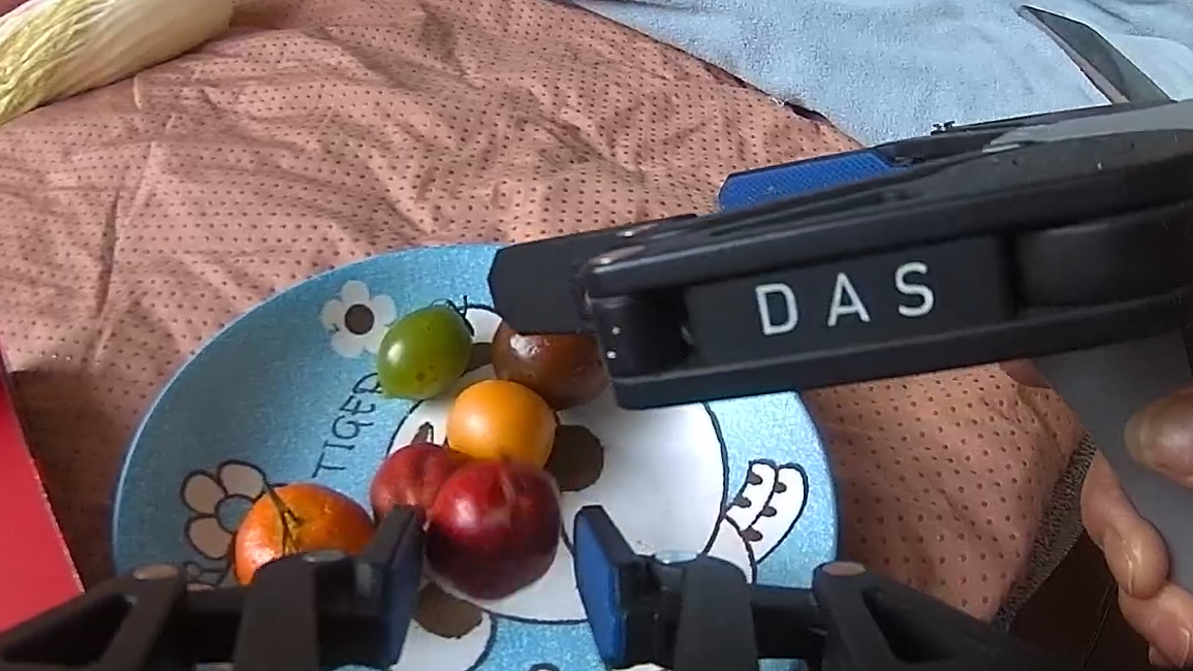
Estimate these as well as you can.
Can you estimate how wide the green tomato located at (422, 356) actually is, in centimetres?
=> 3.3 centimetres.
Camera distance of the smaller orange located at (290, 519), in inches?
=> 7.3 inches.
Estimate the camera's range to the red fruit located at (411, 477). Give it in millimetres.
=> 200 millimetres.
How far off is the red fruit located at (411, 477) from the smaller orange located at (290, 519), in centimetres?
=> 3.4 centimetres.
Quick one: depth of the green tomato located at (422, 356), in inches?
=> 9.8 inches.
